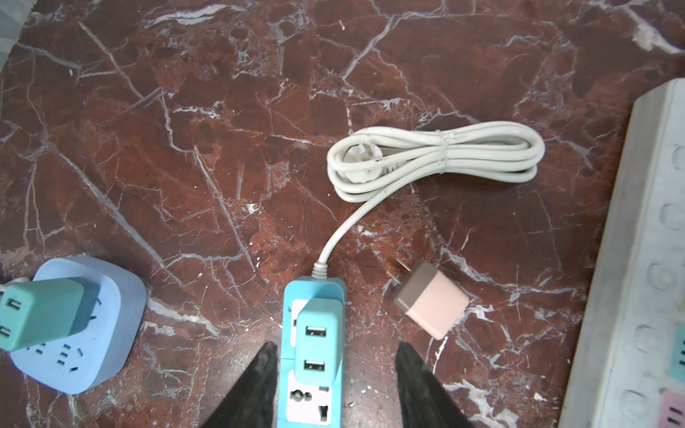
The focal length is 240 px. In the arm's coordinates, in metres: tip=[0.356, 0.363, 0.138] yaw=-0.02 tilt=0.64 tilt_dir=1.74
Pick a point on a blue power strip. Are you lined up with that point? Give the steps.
Blue power strip: pixel (315, 289)
Where the gripper would land, going straight down: (343, 316)
Offset right in the picture ≈ -0.026 m
Offset up in the picture ≈ 0.010 m
Picture right, in the arm's axes = (cos(yaw), sin(yaw)) = (cos(-0.02), sin(-0.02)) = (1.000, -0.020)
Picture up, in the arm's axes = (-sin(yaw), cos(yaw)) = (0.020, 1.000)
Move = offset right · picture right + offset up · picture up = -0.026 · (1.000, -0.020) + 0.010 · (0.020, 1.000) = (-0.026, 0.011) m
New position = tip + move = (0.356, 0.363) + (-0.026, 0.011) = (0.330, 0.374) m
Length of the move = √((-0.026)² + 0.011²) = 0.028 m
Lined up (within 0.02 m)? 0.028 ≥ 0.02, so no
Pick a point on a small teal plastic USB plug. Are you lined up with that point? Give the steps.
Small teal plastic USB plug: pixel (318, 341)
Where the gripper would land, going straight down: (343, 316)
Offset right in the picture ≈ -0.015 m
Offset up in the picture ≈ -0.012 m
Picture right, in the arm's axes = (cos(yaw), sin(yaw)) = (cos(-0.02), sin(-0.02)) = (1.000, -0.020)
Picture up, in the arm's axes = (-sin(yaw), cos(yaw)) = (0.020, 1.000)
Move = offset right · picture right + offset up · picture up = -0.015 · (1.000, -0.020) + (-0.012) · (0.020, 1.000) = (-0.015, -0.012) m
New position = tip + move = (0.356, 0.363) + (-0.015, -0.012) = (0.341, 0.351) m
Length of the move = √((-0.015)² + (-0.012)²) = 0.019 m
Lined up (within 0.02 m)? 0.019 < 0.02, so yes
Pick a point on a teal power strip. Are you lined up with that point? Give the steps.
Teal power strip: pixel (309, 404)
Where the gripper would land, going straight down: (343, 316)
Offset right in the picture ≈ -0.030 m
Offset up in the picture ≈ -0.069 m
Picture right, in the arm's axes = (cos(yaw), sin(yaw)) = (cos(-0.02), sin(-0.02)) = (1.000, -0.020)
Picture up, in the arm's axes = (-sin(yaw), cos(yaw)) = (0.020, 1.000)
Move = offset right · picture right + offset up · picture up = -0.030 · (1.000, -0.020) + (-0.069) · (0.020, 1.000) = (-0.031, -0.068) m
New position = tip + move = (0.356, 0.363) + (-0.031, -0.068) = (0.325, 0.295) m
Length of the move = √((-0.031)² + (-0.068)²) = 0.075 m
Lined up (within 0.02 m)? 0.075 ≥ 0.02, so no
